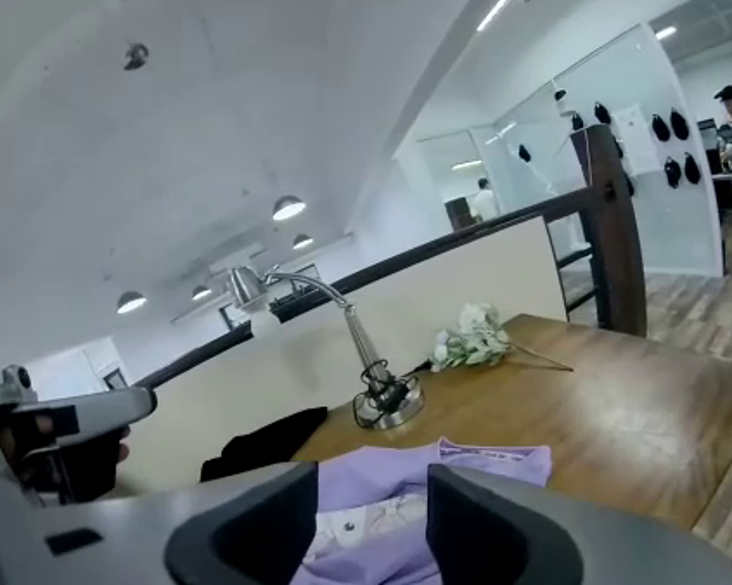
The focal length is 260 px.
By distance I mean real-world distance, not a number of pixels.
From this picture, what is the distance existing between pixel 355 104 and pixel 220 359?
2994 mm

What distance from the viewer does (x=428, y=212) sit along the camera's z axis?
10.900 ft

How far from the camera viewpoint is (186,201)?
3551mm

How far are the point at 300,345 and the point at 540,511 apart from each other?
59.9 centimetres

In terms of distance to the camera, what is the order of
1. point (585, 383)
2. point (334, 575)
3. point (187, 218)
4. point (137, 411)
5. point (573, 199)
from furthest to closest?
1. point (187, 218)
2. point (573, 199)
3. point (585, 383)
4. point (334, 575)
5. point (137, 411)

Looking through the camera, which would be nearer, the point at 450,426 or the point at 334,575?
the point at 334,575

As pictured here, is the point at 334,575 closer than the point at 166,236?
Yes

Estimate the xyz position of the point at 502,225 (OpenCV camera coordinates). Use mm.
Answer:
(388, -201, 702)

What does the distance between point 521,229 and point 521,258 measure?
8.7 cm

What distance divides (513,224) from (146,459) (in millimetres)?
1266

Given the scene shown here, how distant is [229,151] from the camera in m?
3.226

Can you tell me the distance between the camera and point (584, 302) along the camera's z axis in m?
0.878

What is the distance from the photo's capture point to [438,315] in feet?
2.148

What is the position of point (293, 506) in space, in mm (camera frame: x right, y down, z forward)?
(-24, 67, 65)

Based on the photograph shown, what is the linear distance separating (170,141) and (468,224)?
3.357 m

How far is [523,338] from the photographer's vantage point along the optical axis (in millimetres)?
563

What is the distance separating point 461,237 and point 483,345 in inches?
12.29

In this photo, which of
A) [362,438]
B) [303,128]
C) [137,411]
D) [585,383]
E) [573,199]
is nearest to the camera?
[137,411]

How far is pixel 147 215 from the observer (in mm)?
3263

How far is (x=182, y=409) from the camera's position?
0.551 meters

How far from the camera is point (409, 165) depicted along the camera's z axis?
327.8 cm

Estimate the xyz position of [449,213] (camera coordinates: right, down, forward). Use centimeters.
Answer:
(74.5, -73.0, 231.7)

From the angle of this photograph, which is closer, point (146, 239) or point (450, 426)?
point (450, 426)
